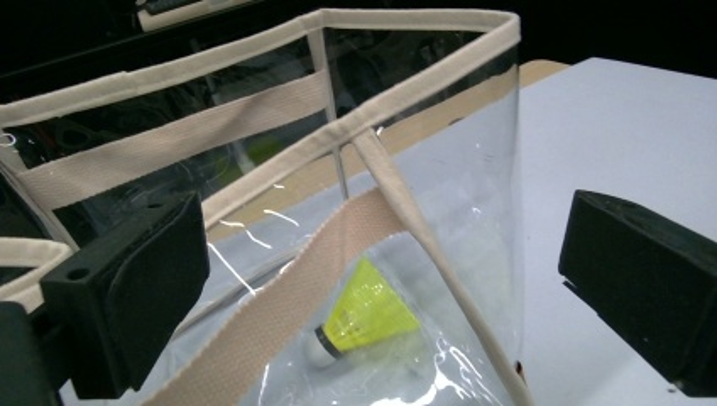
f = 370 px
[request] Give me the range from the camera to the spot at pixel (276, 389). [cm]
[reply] Approximately 25.8 centimetres
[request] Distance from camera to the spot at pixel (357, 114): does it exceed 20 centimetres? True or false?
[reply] False
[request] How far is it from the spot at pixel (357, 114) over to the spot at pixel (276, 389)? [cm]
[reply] Approximately 20.7 centimetres
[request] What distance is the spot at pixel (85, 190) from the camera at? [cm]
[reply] Approximately 21.0 centimetres
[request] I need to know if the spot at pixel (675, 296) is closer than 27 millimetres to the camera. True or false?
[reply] False
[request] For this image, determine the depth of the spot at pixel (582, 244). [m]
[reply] Approximately 0.085 metres
